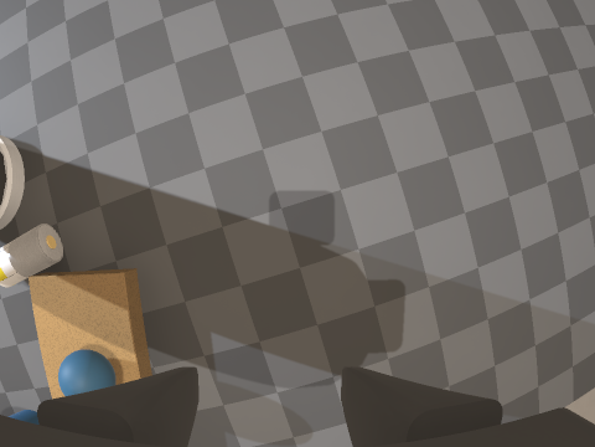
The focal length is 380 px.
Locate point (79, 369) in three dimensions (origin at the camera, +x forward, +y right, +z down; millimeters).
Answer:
(206, -141, 96)

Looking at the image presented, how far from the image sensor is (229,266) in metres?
0.269

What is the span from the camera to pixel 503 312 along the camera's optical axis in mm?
276

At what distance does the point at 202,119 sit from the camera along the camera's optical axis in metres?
0.266

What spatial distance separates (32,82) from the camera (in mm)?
261

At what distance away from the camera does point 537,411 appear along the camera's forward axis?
27.9 cm

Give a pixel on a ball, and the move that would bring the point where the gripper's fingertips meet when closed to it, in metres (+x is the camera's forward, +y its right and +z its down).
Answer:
(86, 373), offset (0.074, -0.127, 0.038)

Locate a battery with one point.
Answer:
[26,255]

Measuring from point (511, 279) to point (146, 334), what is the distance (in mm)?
296

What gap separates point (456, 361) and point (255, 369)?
16.2 cm

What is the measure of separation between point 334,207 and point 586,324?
27.4 cm

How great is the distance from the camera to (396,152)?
27.1cm

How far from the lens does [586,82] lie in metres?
0.275

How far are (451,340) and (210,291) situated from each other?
19.3 centimetres

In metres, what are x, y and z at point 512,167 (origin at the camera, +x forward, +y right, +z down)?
(0.274, 0.177, -0.046)

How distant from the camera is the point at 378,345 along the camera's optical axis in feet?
0.896

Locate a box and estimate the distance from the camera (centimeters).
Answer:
(91,320), 24.2 centimeters
